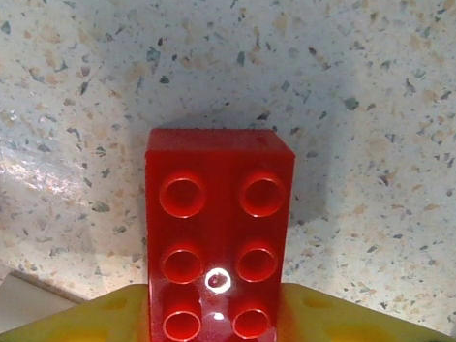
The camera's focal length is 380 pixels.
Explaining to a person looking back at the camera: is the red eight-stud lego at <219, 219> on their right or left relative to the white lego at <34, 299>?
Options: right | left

left

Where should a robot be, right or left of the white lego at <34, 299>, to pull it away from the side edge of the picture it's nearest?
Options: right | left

right

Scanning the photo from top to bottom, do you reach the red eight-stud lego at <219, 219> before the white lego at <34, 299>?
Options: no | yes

yes

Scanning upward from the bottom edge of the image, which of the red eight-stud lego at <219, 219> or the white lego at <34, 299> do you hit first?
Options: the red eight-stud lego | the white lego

the white lego

